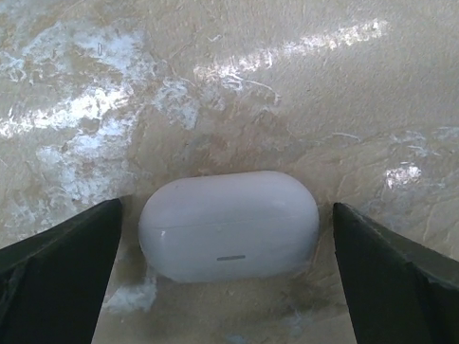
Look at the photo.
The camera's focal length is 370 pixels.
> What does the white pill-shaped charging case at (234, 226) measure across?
roughly 3.8 cm
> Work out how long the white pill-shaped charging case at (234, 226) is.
roughly 6.5 cm
